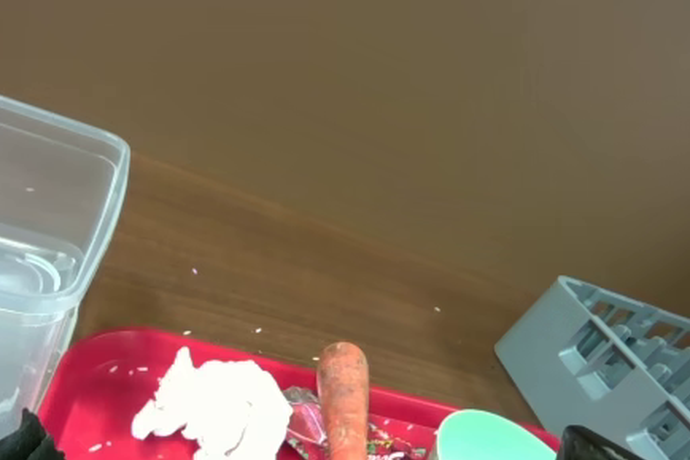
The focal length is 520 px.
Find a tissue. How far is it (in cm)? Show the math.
Pixel: (218, 401)
Edges: (163, 380), (277, 449)
Size in pixels = sqrt((277 - 163)^2 + (449 - 380)^2) = 133 px
Physical size ≈ 7.4 cm
Distance from the camera = focal length * physical size / size in pixels = 520 * 7.4 / 133 = 28.9 cm
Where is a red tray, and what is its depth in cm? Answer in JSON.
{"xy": [115, 363], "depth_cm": 31.4}
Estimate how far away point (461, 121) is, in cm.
60.1
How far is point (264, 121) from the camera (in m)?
0.577
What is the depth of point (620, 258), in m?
0.738
